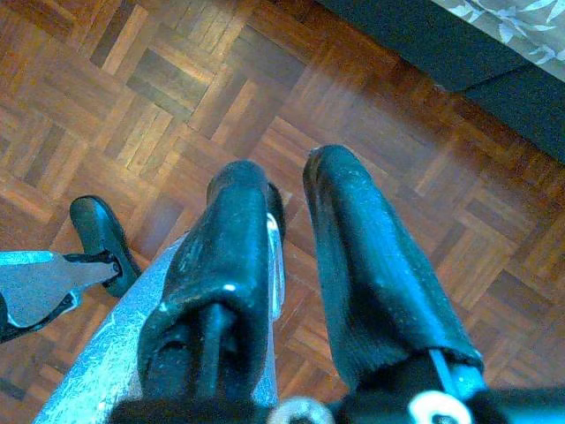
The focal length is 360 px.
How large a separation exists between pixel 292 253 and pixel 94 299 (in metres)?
0.395

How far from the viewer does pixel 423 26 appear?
46.2 cm

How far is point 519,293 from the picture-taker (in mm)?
677

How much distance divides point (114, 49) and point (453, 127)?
627mm

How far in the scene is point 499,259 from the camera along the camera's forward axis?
0.670 m

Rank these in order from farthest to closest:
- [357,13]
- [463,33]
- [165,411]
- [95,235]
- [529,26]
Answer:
[95,235], [357,13], [463,33], [529,26], [165,411]

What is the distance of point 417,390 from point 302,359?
0.688m

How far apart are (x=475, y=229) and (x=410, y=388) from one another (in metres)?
0.691

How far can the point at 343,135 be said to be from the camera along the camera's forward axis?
63.9 centimetres

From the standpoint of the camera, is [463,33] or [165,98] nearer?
[463,33]

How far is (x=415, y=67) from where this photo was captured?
616mm

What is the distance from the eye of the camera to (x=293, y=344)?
2.278 ft

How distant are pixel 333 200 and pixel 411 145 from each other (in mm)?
624

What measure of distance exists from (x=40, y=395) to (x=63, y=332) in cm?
15.3

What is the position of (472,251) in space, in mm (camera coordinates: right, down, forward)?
(372, 88, 670)

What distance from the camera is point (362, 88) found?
627mm

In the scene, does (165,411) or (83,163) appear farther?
(83,163)

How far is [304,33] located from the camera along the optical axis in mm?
619

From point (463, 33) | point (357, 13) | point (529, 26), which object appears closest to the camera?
point (529, 26)

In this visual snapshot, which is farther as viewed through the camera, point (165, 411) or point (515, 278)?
point (515, 278)

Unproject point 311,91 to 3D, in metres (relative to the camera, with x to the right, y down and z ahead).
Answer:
(0.058, -0.204, 0.631)

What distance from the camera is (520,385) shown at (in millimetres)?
701

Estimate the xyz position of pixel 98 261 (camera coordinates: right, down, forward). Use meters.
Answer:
(-0.295, 0.092, 0.579)
